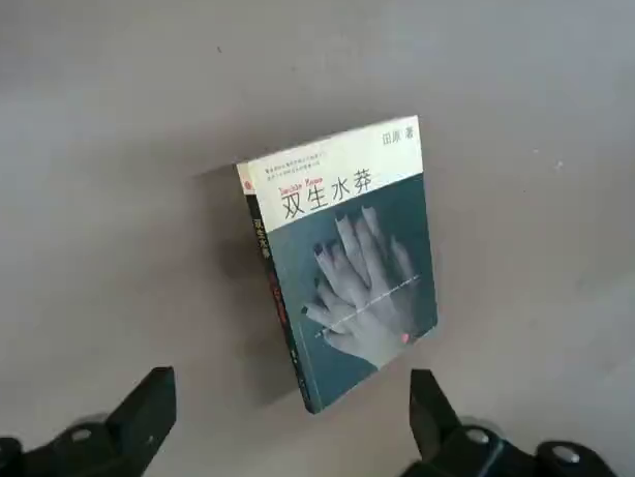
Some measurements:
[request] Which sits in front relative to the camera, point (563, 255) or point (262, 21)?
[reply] Point (262, 21).
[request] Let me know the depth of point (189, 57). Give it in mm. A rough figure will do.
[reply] Approximately 271 mm.
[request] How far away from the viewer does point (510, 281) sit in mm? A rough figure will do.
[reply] Approximately 461 mm.
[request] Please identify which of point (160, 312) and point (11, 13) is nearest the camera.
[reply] Point (11, 13).
